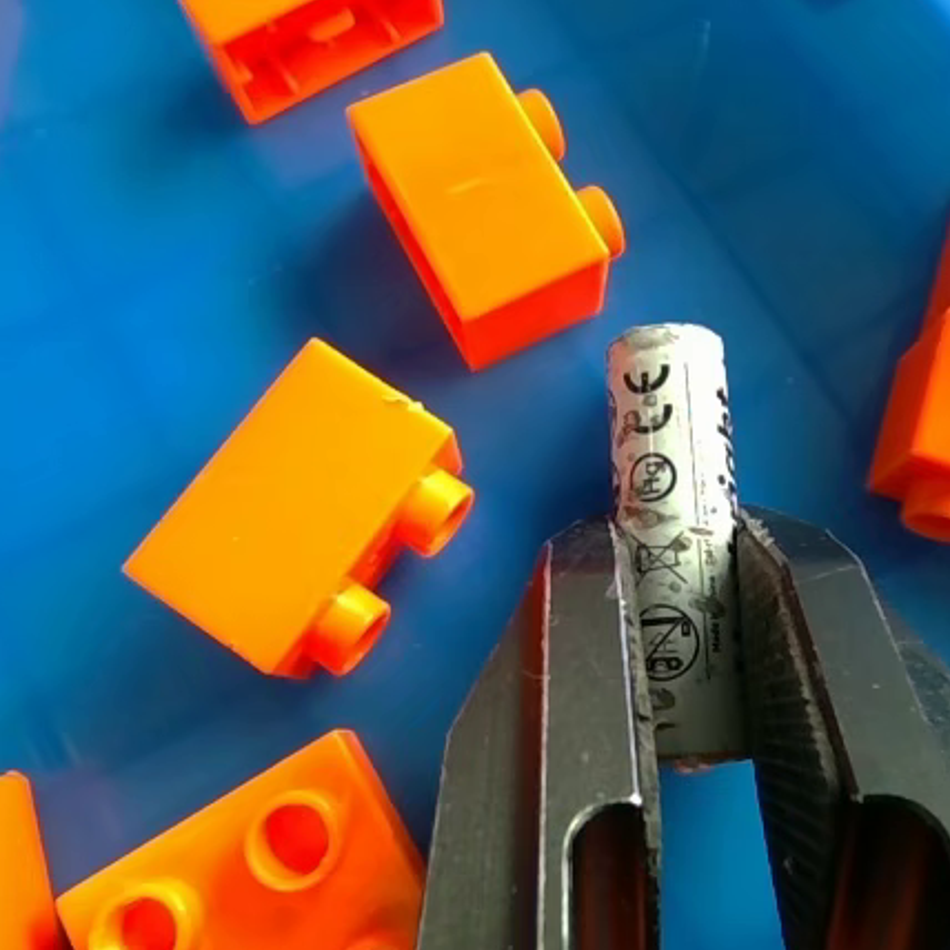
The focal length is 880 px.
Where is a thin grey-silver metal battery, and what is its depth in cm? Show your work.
Location: (671, 449)
Edges: (664, 324), (692, 760)
Apparent size = √((692 - 664)² + (760 - 324)²) = 437 px
Physical size ≈ 4.5 cm
Depth = focal length × physical size / apparent size = 880 × 4.5 / 437 = 9.1 cm
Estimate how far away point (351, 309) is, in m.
0.11
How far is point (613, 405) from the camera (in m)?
0.10
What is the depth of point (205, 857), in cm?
8.3
